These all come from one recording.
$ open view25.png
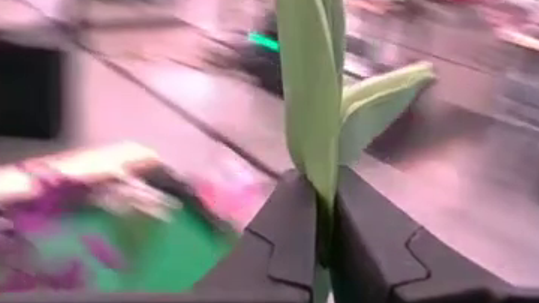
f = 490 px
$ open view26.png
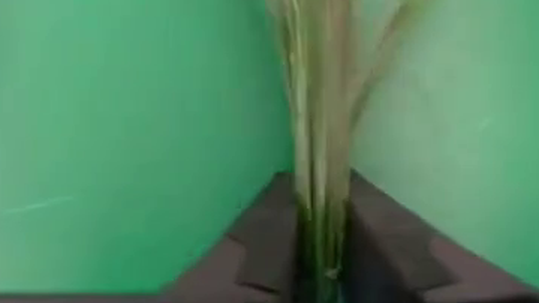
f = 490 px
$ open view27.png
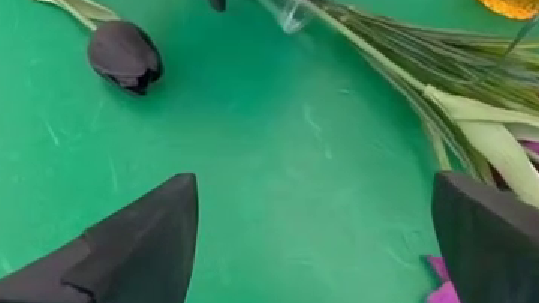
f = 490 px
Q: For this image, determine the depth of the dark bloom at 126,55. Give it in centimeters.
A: About 26.5 centimeters.
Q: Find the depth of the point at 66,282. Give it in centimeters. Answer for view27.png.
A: About 6.2 centimeters.
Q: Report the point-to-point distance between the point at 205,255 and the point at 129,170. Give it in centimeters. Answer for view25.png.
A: About 28.7 centimeters.
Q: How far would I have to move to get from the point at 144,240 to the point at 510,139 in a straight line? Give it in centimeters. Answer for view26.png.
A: About 7.8 centimeters.
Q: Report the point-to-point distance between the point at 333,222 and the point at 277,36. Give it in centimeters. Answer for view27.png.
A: About 12.1 centimeters.
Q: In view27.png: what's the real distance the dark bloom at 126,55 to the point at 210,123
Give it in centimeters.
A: About 6.2 centimeters.
